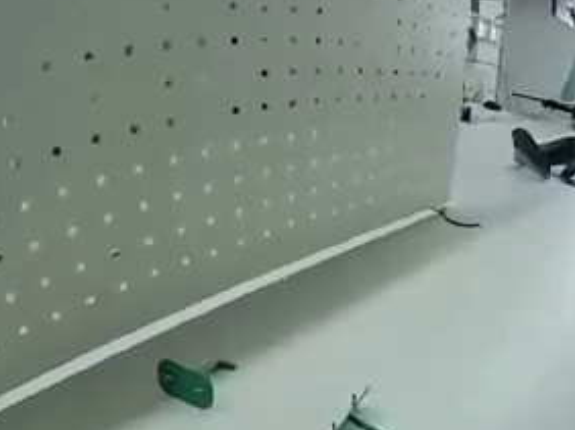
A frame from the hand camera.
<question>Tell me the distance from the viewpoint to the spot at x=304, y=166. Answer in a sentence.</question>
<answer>From the viewpoint of this photo, the spot at x=304, y=166 is 36.7 cm away.</answer>
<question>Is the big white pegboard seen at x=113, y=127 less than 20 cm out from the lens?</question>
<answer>no</answer>
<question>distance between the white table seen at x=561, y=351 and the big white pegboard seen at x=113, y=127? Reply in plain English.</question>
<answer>Straight-line distance, the white table seen at x=561, y=351 to the big white pegboard seen at x=113, y=127: 35.9 cm.</answer>
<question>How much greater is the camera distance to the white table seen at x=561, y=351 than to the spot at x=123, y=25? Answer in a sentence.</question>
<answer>The difference in camera distance, the white table seen at x=561, y=351 minus the spot at x=123, y=25, is 4.1 cm.</answer>
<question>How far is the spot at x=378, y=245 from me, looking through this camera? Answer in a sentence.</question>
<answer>In camera coordinates, the spot at x=378, y=245 has a depth of 44.3 cm.</answer>
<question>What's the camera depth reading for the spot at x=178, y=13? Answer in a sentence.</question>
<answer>The range from the camera to the spot at x=178, y=13 is 25.5 cm.</answer>
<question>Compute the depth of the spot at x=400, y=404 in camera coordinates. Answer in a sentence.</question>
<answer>From the viewpoint of this photo, the spot at x=400, y=404 is 23.8 cm away.</answer>
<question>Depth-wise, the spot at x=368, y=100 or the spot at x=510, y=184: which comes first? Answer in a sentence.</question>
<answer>Of the spot at x=368, y=100 and the spot at x=510, y=184, nearest the camera position is the spot at x=368, y=100.</answer>
